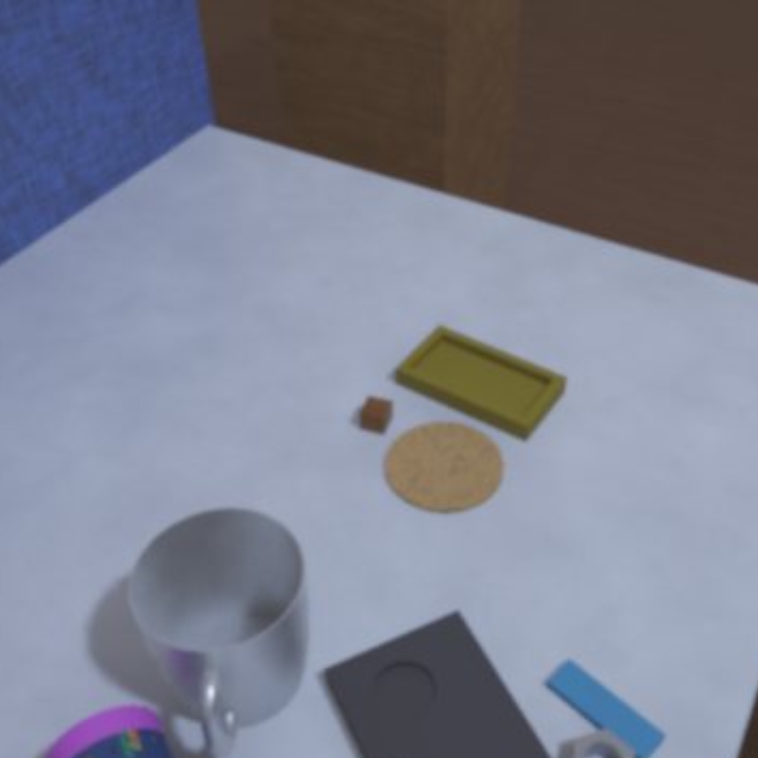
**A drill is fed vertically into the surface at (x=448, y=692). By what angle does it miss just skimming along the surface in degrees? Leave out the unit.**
90

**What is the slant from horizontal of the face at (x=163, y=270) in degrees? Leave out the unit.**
0

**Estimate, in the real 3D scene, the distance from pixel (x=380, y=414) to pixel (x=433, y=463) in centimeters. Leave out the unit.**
5

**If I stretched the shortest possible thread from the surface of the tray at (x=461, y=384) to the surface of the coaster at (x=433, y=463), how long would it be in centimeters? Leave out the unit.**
1

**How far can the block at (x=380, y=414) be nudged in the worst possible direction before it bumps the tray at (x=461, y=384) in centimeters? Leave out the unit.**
3

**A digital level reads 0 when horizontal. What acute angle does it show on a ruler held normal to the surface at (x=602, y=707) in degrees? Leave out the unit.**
89

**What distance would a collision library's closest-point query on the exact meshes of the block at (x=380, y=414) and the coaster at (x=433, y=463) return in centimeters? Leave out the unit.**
1

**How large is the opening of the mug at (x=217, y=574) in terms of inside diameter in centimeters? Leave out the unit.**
9

